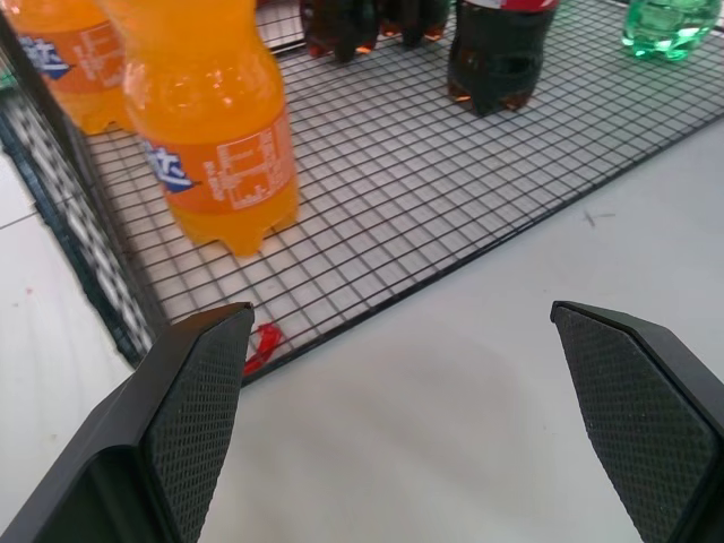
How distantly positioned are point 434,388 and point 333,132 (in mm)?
185

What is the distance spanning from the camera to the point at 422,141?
27.8 centimetres

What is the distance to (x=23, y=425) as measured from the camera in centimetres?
16.7

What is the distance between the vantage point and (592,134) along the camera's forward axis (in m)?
0.279

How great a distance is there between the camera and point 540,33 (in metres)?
0.257

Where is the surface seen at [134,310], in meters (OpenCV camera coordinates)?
(-0.063, 0.010, 0.124)

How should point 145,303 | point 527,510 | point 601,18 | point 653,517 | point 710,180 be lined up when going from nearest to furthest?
point 653,517, point 527,510, point 145,303, point 710,180, point 601,18

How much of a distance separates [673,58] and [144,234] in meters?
0.396

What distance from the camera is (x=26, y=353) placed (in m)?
0.187

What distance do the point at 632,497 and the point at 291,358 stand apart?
0.129m

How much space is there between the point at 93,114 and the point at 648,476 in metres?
0.324

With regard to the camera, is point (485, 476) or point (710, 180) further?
point (710, 180)

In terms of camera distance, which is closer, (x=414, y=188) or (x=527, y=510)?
(x=527, y=510)

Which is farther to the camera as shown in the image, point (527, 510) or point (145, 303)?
point (145, 303)

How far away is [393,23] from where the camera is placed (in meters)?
0.355

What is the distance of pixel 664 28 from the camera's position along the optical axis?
0.324 metres

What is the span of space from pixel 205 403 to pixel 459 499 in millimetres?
102

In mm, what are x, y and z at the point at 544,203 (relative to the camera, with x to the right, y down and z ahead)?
(98, -38, 238)

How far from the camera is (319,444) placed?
0.513 ft

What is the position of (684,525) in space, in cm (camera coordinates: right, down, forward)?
(4.6, 3.6, 6.3)

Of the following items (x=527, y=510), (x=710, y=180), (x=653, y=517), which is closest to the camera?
(x=653, y=517)

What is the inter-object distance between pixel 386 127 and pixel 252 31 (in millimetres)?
140

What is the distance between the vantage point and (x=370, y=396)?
168mm
